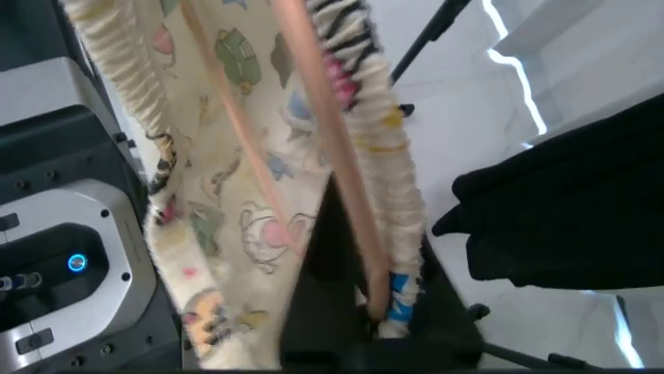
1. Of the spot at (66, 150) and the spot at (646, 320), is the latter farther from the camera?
Yes
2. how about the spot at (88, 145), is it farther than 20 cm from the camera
Yes
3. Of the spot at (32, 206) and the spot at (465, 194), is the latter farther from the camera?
Yes
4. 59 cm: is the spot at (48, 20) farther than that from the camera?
No
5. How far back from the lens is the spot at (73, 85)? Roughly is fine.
31 cm
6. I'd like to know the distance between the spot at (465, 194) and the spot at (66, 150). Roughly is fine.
68 cm
